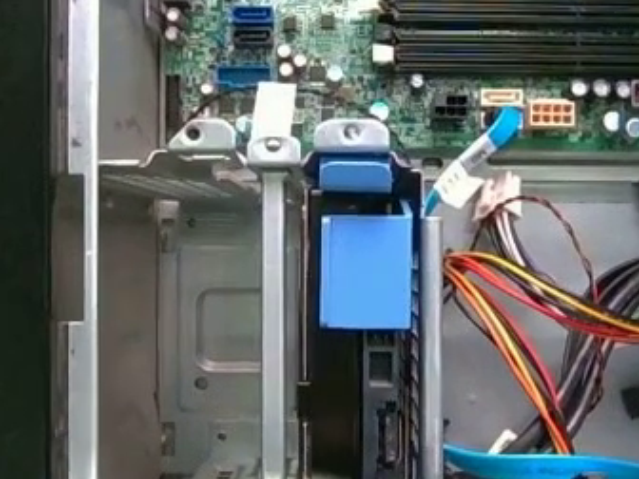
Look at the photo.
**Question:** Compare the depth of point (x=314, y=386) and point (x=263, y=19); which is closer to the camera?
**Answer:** point (x=314, y=386)

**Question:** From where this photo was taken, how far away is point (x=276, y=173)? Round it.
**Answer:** approximately 18 cm

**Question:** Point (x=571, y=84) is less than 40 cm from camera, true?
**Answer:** yes

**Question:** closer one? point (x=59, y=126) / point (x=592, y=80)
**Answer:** point (x=59, y=126)

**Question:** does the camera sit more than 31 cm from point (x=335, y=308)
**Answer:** no

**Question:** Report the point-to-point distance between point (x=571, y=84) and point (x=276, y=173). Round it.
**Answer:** approximately 17 cm

